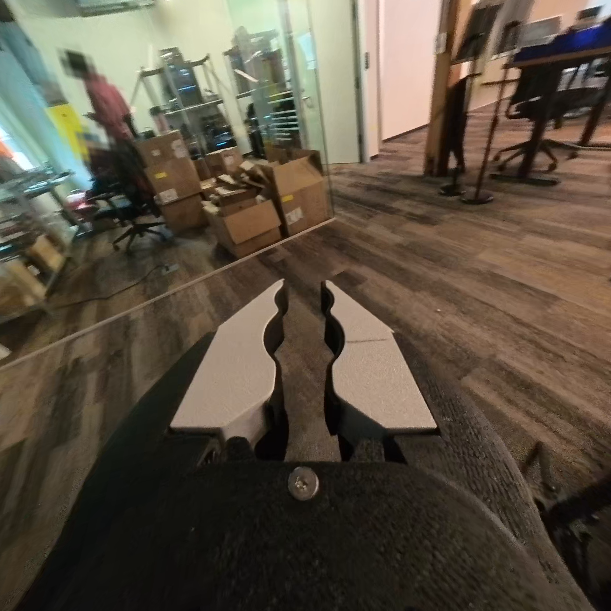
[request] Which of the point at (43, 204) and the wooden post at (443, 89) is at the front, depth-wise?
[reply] The wooden post at (443, 89).
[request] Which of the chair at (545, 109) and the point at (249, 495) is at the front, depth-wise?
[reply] The point at (249, 495).
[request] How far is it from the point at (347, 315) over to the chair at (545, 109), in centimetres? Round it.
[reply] 310 cm.
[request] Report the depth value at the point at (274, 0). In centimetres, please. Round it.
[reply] 255 cm.
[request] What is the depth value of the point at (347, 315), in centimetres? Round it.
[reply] 10 cm.
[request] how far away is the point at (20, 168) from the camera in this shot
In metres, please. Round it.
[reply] 2.97 m.
